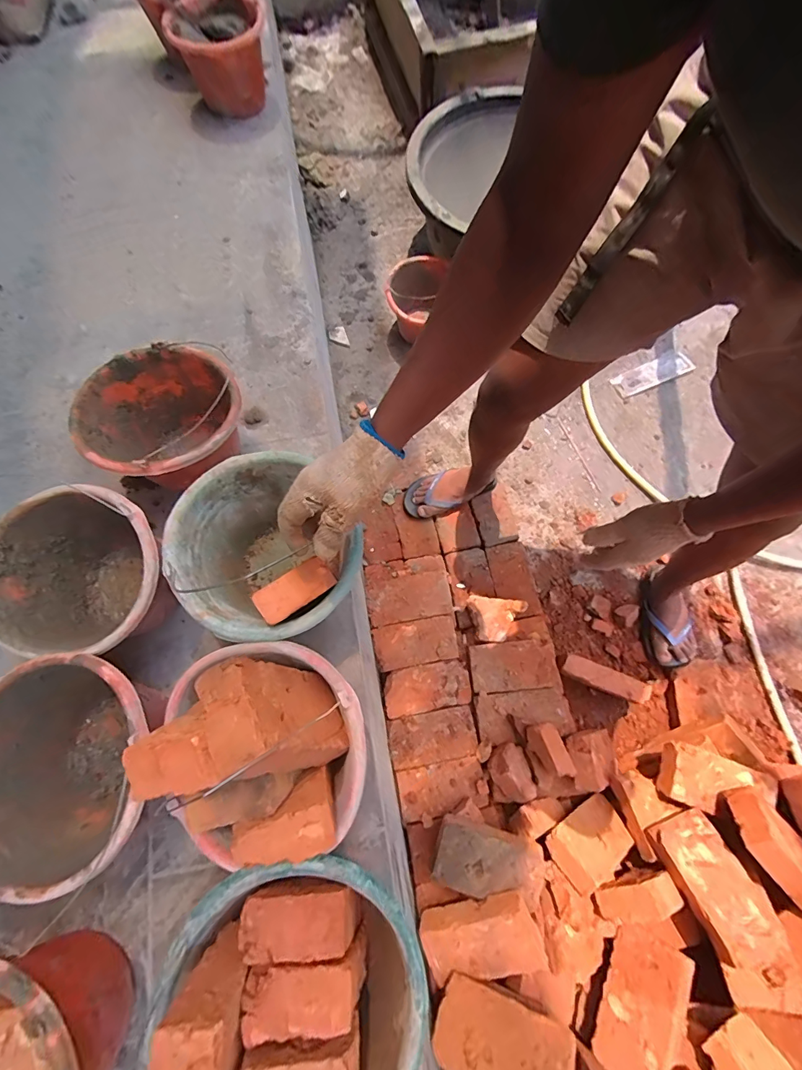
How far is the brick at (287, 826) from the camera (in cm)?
47.0
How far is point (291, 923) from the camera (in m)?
0.401
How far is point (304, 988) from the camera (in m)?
0.385
